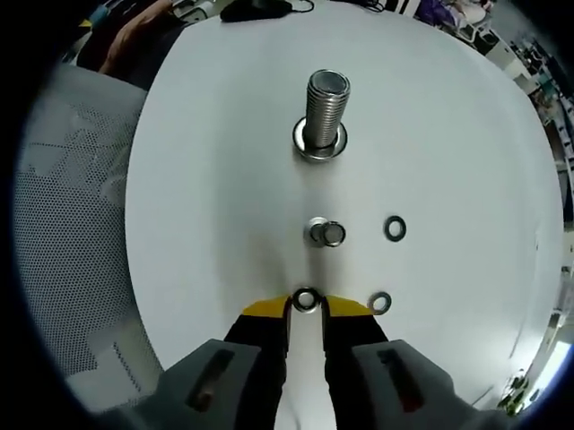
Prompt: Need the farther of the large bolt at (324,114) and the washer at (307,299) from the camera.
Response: The washer, by depth.

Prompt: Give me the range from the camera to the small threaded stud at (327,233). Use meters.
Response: Roughly 0.067 meters.

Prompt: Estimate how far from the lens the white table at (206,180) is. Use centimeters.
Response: Maybe 13.3 centimeters.

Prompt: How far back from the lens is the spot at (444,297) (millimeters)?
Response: Estimated at 120 millimeters.

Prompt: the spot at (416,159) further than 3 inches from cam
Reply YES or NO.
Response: YES.

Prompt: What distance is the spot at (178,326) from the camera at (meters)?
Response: Depth: 0.122 meters.

